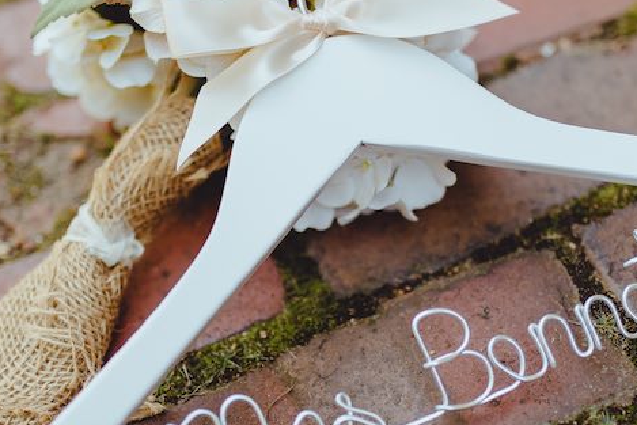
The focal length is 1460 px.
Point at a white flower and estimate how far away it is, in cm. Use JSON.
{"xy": [378, 188], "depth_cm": 58.6}
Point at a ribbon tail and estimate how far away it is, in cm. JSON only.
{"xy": [425, 8], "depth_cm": 55.5}
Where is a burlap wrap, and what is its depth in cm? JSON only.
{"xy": [75, 289], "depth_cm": 58.6}
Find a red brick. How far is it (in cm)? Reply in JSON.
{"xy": [383, 393], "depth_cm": 57.7}
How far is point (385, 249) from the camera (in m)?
0.62
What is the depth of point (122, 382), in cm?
51.5
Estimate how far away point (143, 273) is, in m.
0.63
